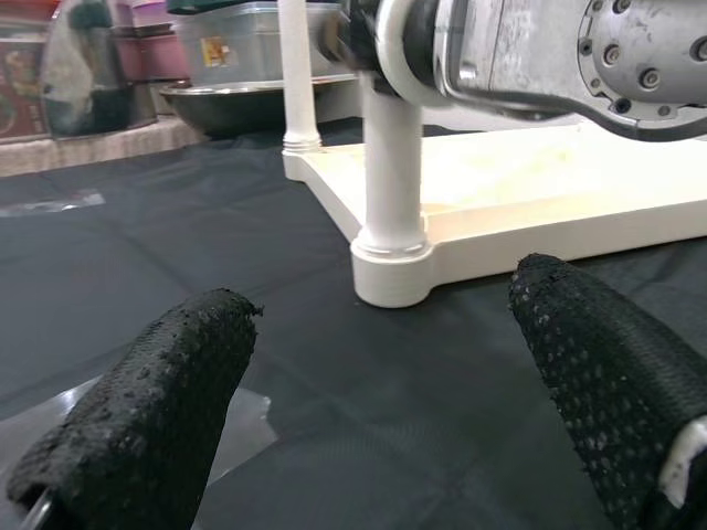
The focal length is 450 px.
Question: From this vantage point, how far off is the surface at (125, 393) (m)? Just the number.
Answer: 0.060

Question: need distance the held leg seen at (391, 167) to the surface at (101, 501)
Answer in m. Just the number.
Answer: 0.200

Question: Which sits further from the lens, the surface at (523, 234) or the held leg seen at (391, 167)?
Answer: surface at (523, 234)

Question: Order the surface at (173, 138) and the surface at (545, 63) by distance to the camera: which is closest?
Answer: surface at (545, 63)

Question: For the surface at (101, 501) and the surface at (470, 426), whose distance to the camera is larger?
Answer: surface at (470, 426)

